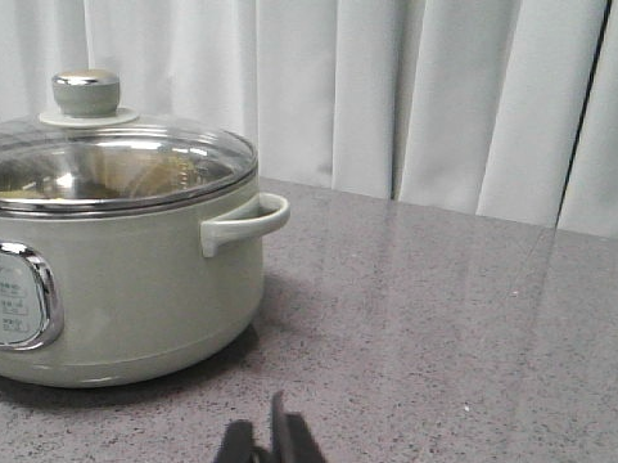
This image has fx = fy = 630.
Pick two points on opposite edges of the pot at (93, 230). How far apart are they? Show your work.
Real span ≈ 21.3 cm
Edges: (27, 120), (175, 370)
Span in the image = √((175 − 27)² + (370 − 120)²) = 291 px
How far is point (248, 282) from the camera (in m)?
0.453
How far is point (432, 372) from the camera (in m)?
0.465
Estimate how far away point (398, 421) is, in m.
0.413
